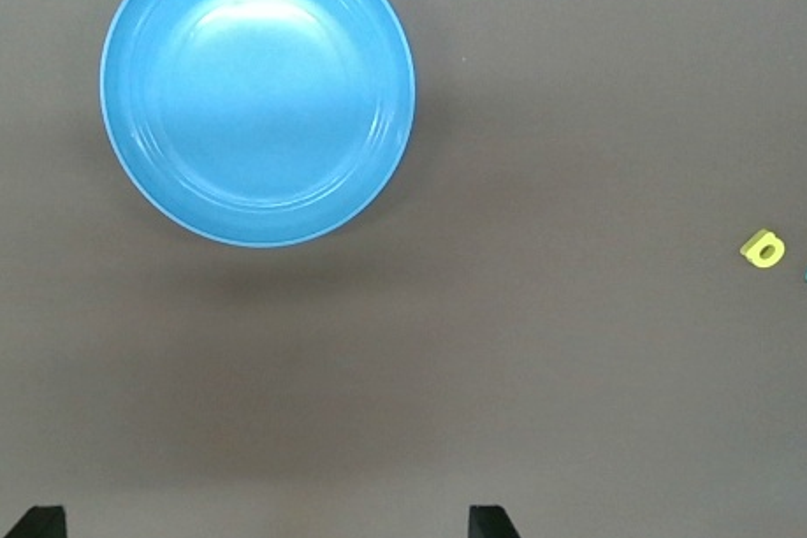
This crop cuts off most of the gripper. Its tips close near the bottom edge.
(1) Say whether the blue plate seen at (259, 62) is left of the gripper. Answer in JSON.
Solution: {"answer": true}
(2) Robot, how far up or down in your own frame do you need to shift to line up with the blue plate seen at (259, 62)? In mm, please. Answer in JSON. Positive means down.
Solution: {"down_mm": -166}
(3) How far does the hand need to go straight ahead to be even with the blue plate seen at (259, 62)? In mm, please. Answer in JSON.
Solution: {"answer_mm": 290}
